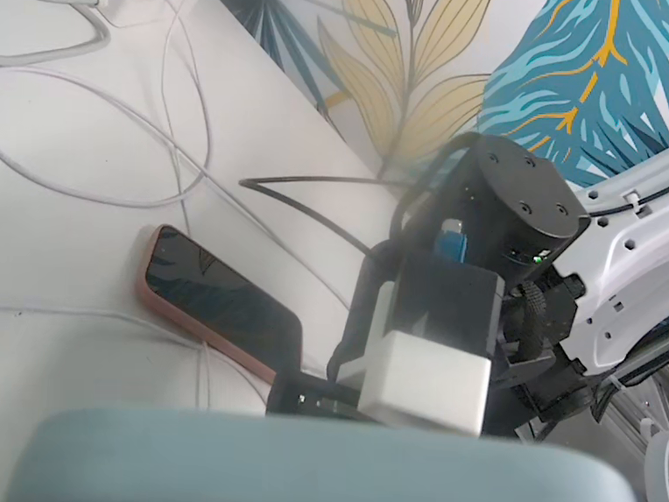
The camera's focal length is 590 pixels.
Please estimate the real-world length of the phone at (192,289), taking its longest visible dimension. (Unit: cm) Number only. 14.8
